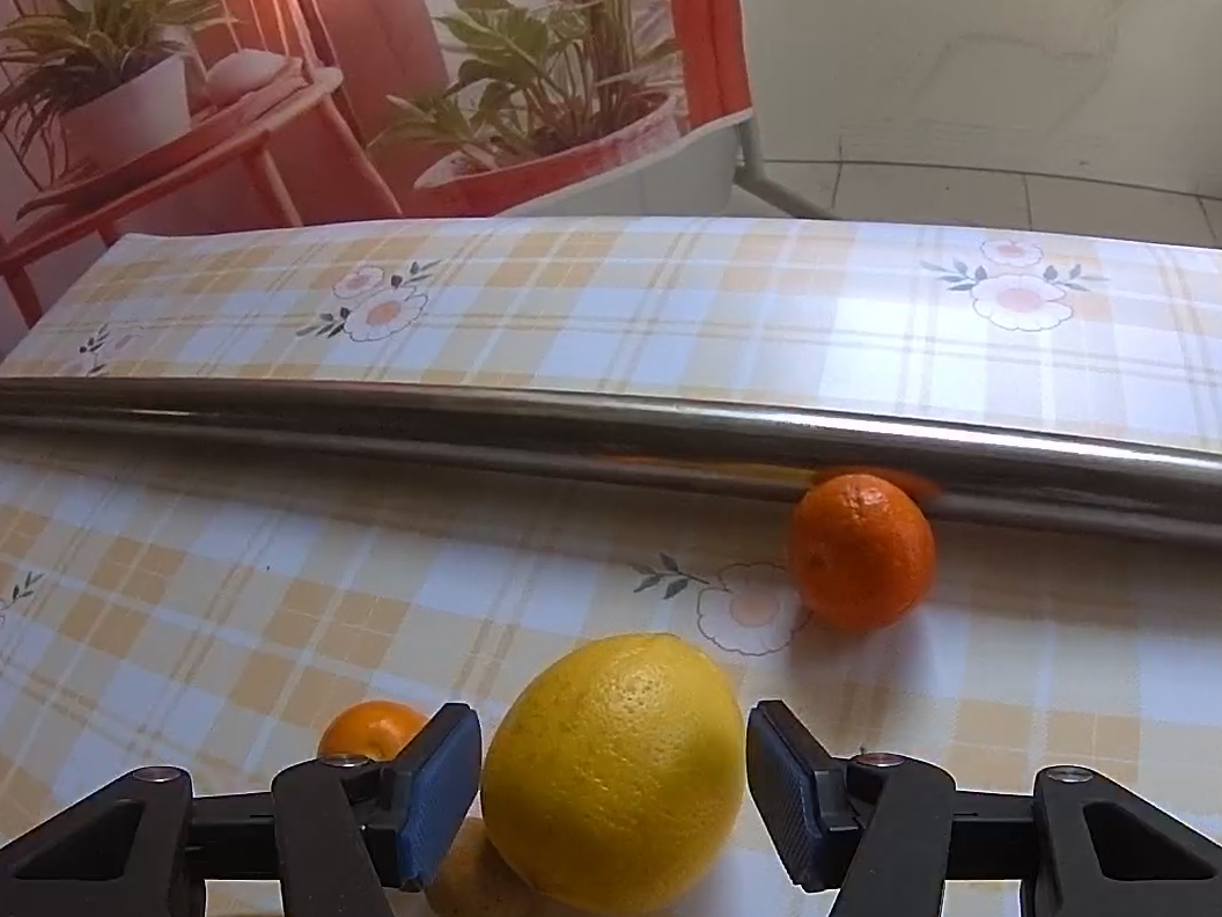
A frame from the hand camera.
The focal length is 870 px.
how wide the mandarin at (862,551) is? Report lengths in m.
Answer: 0.038
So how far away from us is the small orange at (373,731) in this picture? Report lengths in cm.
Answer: 19.5
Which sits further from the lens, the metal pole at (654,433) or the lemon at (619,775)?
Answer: metal pole
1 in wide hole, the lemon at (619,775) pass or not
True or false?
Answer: False.
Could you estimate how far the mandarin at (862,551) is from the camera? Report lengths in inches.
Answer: 8.1
